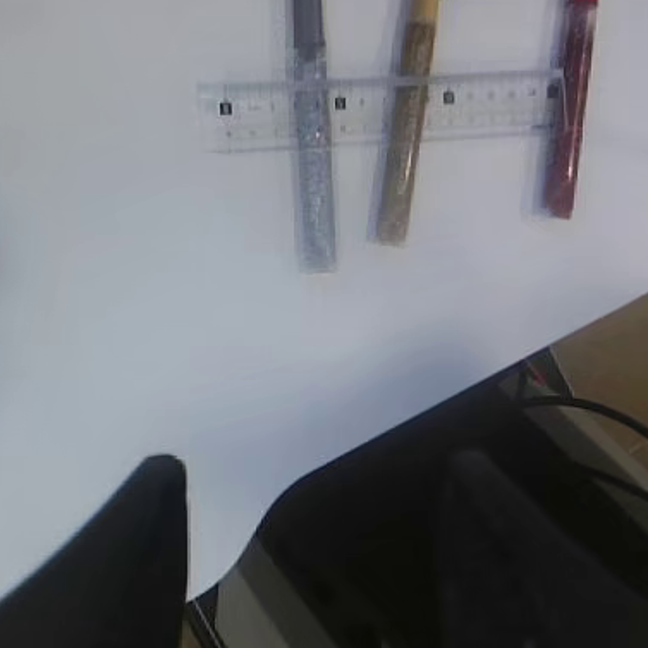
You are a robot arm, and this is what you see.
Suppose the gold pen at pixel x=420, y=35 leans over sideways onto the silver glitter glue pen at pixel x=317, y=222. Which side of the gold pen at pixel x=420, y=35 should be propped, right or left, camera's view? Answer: left
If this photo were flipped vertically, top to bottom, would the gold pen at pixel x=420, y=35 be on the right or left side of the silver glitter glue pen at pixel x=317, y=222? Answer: right
